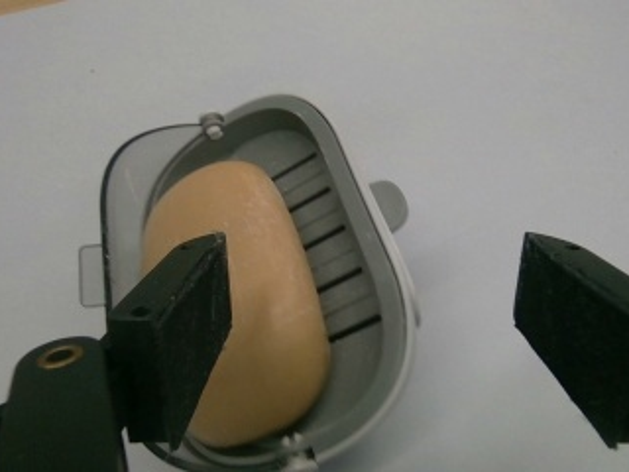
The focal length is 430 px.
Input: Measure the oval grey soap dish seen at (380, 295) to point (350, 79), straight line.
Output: 15.9 centimetres
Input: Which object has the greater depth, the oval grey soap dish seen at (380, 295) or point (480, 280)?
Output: point (480, 280)
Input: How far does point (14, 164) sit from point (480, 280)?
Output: 23.4 centimetres
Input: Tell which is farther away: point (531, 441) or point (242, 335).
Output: point (531, 441)
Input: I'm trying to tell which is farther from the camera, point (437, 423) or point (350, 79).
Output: point (350, 79)
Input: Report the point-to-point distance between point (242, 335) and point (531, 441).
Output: 11.7 centimetres
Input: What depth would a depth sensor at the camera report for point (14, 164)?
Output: 21.9 centimetres
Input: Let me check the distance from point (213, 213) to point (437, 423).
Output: 11.1 centimetres
